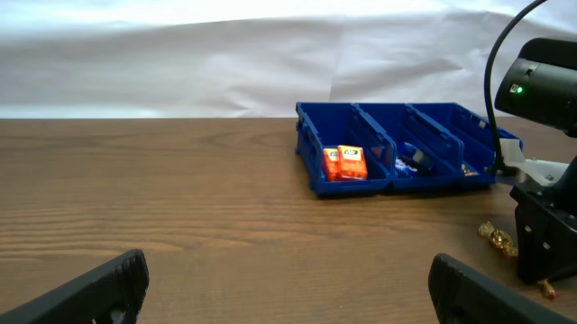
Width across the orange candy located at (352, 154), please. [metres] 0.035
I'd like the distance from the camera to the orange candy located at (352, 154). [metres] 0.405
